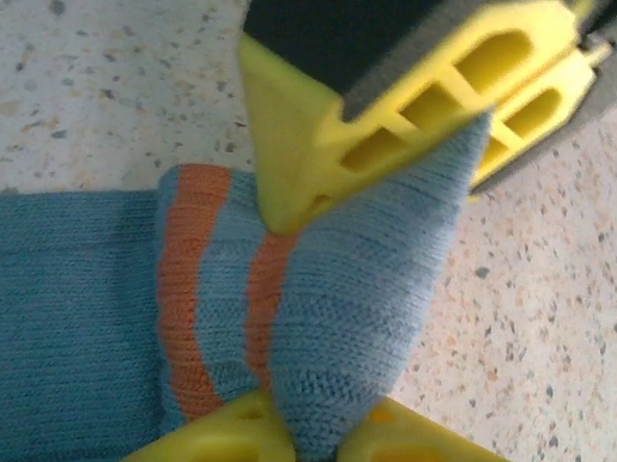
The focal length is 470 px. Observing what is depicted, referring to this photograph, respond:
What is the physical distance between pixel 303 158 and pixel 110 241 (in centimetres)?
5.6

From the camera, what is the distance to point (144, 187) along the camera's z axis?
0.381 feet

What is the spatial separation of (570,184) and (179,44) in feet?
0.447

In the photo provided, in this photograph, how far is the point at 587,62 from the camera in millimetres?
79

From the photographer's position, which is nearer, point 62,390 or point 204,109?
point 62,390

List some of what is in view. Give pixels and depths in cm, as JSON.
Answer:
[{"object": "sock", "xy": [345, 310], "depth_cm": 7.5}]

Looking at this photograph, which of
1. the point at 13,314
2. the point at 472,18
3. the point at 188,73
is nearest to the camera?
the point at 472,18

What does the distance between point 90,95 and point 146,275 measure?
0.046 metres

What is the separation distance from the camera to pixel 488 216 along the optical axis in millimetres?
150

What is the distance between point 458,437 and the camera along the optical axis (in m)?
0.071

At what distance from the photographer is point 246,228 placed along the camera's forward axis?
0.320 feet

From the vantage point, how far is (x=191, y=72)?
0.122 meters

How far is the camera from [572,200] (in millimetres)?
163

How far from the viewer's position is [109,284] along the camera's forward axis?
107mm

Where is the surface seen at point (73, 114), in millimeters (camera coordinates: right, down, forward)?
(-56, -28, 112)

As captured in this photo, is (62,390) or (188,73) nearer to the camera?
(62,390)

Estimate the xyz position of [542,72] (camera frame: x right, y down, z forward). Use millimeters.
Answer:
(39, -27, 79)

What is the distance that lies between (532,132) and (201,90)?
0.080 meters
